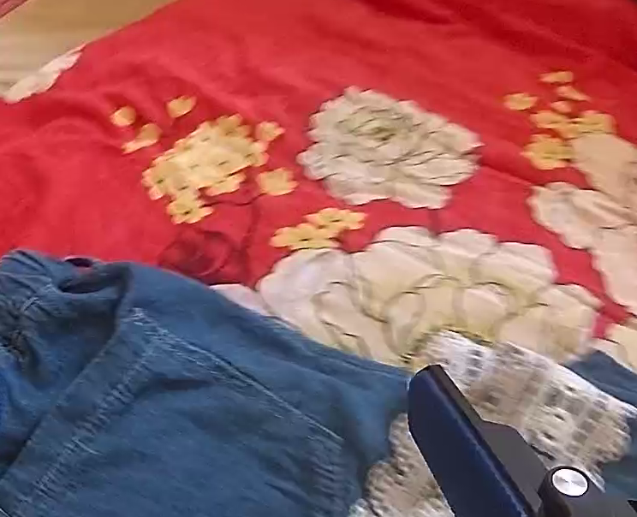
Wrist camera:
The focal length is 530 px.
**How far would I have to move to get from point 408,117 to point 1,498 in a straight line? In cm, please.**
Looks like 31.9 centimeters.

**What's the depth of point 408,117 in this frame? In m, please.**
Somewhere near 0.347 meters.

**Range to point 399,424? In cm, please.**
That's 19.5 centimeters.

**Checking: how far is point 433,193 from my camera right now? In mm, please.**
It's 304 millimeters away.

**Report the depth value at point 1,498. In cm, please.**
Point 1,498 sits about 14.6 centimeters away.

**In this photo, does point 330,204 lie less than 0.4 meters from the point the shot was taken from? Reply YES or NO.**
YES

